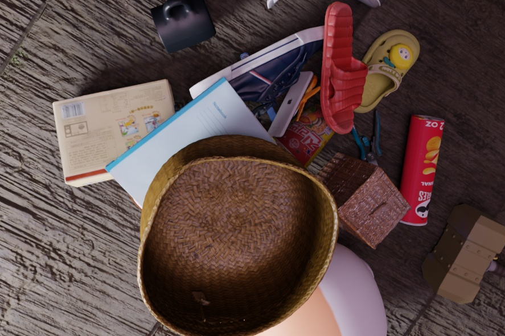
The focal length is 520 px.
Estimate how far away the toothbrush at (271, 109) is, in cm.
102.4
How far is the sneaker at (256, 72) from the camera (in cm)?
97.1
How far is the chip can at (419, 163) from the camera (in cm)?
108.0
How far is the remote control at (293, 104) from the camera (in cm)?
99.7
